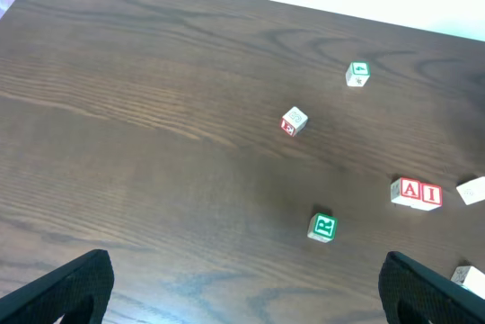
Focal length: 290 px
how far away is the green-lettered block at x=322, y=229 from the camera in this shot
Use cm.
39.5 cm
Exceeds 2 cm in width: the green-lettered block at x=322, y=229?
Yes
